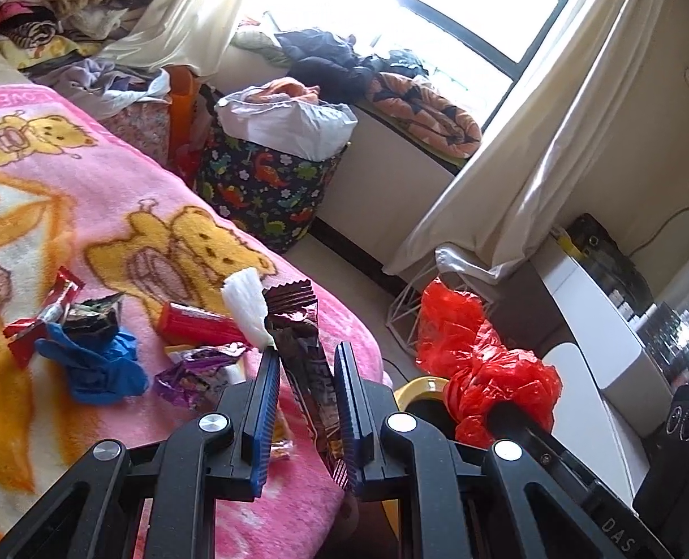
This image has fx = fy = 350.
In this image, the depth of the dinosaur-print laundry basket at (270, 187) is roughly 117.9 centimeters.
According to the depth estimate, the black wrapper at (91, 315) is 20.1 centimeters from the camera.
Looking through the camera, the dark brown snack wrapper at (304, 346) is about 11.8 centimeters away.
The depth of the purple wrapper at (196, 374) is 24.1 centimeters.
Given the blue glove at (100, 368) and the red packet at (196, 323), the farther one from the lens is the red packet.
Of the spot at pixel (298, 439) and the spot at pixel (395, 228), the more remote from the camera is the spot at pixel (395, 228).
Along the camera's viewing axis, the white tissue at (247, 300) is 30.0 centimeters out.
